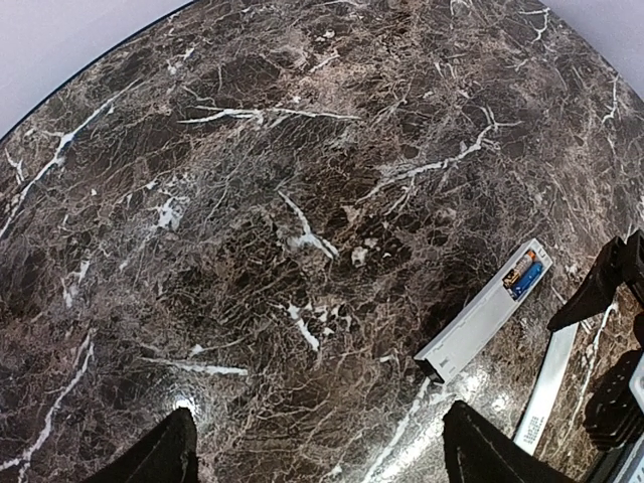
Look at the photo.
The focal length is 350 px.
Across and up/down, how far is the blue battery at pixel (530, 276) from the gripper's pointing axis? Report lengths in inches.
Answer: 7.0 inches right, 1.6 inches down.
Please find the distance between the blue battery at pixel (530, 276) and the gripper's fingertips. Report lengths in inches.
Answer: 9.5 inches.
